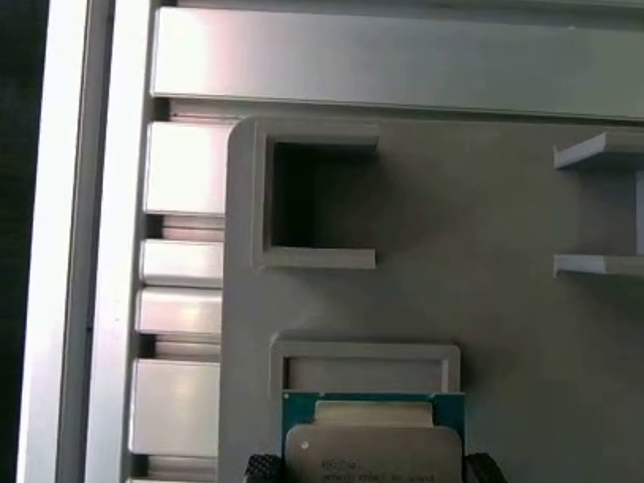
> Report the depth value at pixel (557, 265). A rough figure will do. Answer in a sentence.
The camera sees pixel (557, 265) at a depth of 197 mm.
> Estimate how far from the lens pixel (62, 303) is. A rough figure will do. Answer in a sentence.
Seen from the camera, pixel (62, 303) lies at a depth of 212 mm.
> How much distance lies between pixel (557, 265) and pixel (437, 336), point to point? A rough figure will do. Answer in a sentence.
The distance from pixel (557, 265) to pixel (437, 336) is 45 mm.
